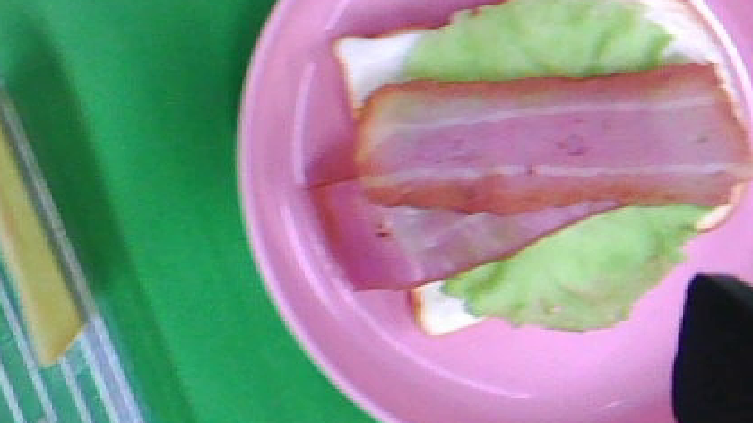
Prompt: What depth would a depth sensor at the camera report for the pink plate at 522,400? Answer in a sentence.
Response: The image puts the pink plate at 522,400 at a depth of 12.4 in.

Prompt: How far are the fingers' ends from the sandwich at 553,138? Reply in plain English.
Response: Straight-line range from the fingertips to the sandwich at 553,138: 7.7 in.

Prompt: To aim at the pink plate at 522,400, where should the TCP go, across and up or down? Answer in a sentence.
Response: In the wrist camera view, aligning the jaws with the pink plate at 522,400 takes a move of 2.9 in to the right and 5.3 in down.

